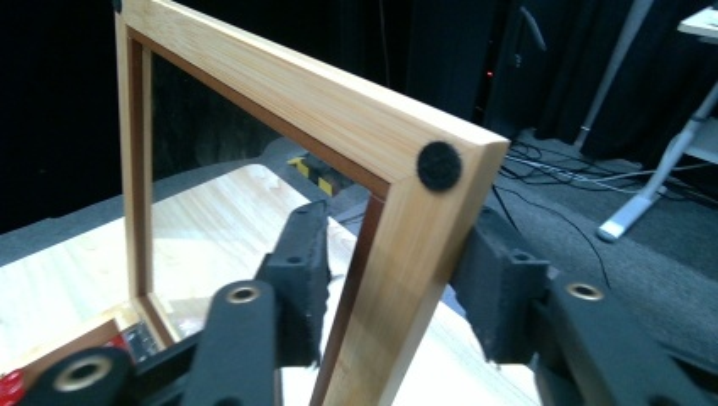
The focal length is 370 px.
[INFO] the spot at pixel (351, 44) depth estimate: 53 inches
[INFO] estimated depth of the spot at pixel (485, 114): 59 inches
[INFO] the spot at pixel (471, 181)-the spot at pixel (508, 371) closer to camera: the spot at pixel (471, 181)
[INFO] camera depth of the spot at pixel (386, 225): 3 inches
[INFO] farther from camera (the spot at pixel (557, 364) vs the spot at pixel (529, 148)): the spot at pixel (529, 148)
